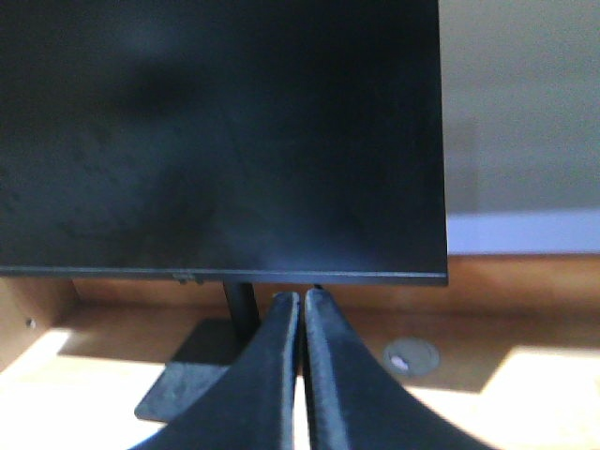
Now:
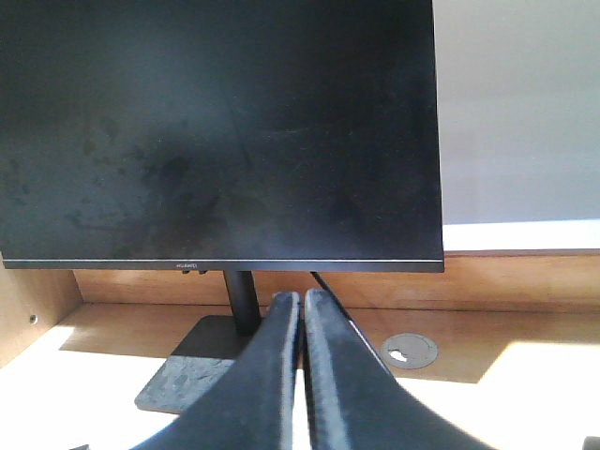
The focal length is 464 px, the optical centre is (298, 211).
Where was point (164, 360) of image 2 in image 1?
[163, 367]
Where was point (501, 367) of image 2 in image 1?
[504, 376]
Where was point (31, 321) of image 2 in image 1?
[27, 324]
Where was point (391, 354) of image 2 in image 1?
[392, 361]
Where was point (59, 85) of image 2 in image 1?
[47, 92]
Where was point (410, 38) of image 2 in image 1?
[413, 47]
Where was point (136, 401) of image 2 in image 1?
[136, 412]
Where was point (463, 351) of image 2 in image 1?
[466, 358]
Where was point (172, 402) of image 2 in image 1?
[172, 412]
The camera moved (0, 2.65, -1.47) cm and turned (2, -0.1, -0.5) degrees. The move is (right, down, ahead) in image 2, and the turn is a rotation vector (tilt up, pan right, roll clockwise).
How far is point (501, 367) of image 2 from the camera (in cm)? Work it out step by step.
Match in image 1: (504, 376)
Lens distortion: small
With the camera's turn undone = (504, 376) rotated by (-2, 0.1, 0.5) degrees = (506, 396)
Disparity in y = 396 - 367 = 29 px
Pixels from centre = 396 - 211 = 185 px
Depth = (focal length * move down - pixels from centre * move ahead) / disparity = (464 * 2.65 - 185 * (-1.47)) / 29 = (1229.6 - (-271.95)) / 29 = 1501.55 / 29 = 51.8 cm
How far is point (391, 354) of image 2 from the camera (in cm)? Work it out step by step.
Match in image 1: (392, 361)
Lens distortion: small
With the camera's turn undone = (392, 361) rotated by (-2, 0.1, 0.5) degrees = (393, 380)
Disparity in y = 380 - 354 = 26 px
Pixels from centre = 380 - 211 = 169 px
Depth = (focal length * move down - pixels from centre * move ahead) / disparity = (464 * 2.65 - 169 * (-1.47)) / 26 = (1229.6 - (-248.43)) / 26 = 1478.03 / 26 = 56.8 cm
